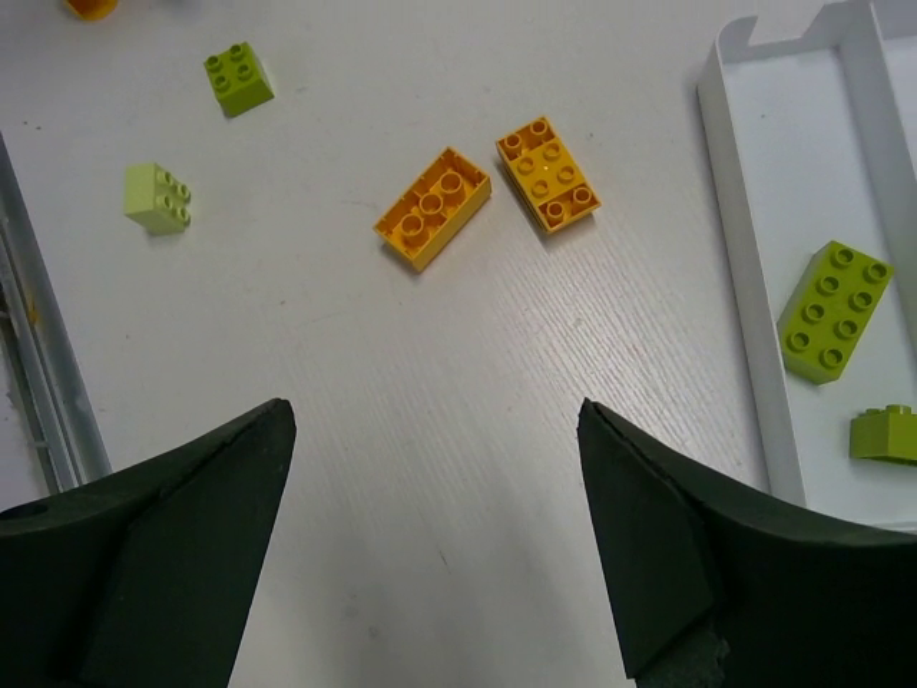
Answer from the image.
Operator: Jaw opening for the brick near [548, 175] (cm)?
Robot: ~3.4cm.
